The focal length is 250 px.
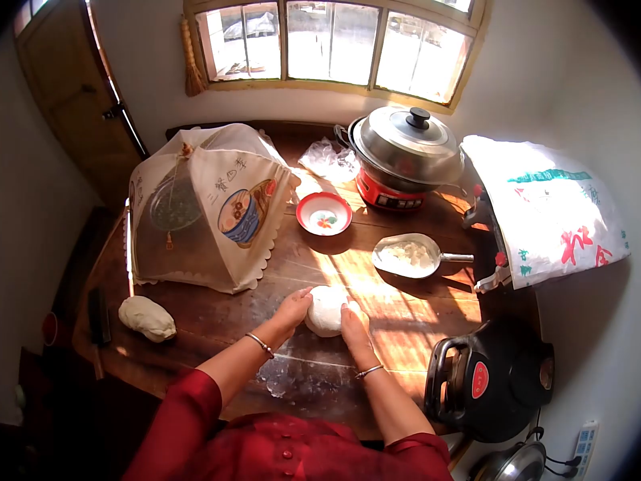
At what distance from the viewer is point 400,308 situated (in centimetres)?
59.4

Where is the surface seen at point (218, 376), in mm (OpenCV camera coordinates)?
(-144, 191, 289)

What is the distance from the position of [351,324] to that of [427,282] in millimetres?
293

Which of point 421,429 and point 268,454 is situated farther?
point 421,429

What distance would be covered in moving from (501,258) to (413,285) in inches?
10.02

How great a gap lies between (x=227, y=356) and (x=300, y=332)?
0.249 m

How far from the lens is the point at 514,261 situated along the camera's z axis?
37.8cm

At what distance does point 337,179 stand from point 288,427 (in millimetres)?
704

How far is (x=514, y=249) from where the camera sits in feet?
1.254

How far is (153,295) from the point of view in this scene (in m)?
0.554

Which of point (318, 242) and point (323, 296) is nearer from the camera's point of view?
point (323, 296)

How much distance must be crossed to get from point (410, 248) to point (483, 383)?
0.416 metres

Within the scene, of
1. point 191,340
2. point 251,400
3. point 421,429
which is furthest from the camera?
point 191,340

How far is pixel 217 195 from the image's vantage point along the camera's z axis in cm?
54.2

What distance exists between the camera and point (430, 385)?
0.421 m

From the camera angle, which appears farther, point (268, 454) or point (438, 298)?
point (438, 298)

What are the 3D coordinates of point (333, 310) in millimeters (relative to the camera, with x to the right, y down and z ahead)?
(30, 154, 524)

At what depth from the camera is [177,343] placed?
49.6 centimetres

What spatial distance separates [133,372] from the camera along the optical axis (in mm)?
428

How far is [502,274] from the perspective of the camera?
49.8 cm

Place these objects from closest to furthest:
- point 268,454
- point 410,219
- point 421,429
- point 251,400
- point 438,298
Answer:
1. point 268,454
2. point 421,429
3. point 251,400
4. point 438,298
5. point 410,219

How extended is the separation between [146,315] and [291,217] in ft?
1.598

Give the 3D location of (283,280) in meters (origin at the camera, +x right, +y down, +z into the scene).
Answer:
(-0.094, 0.102, 0.616)
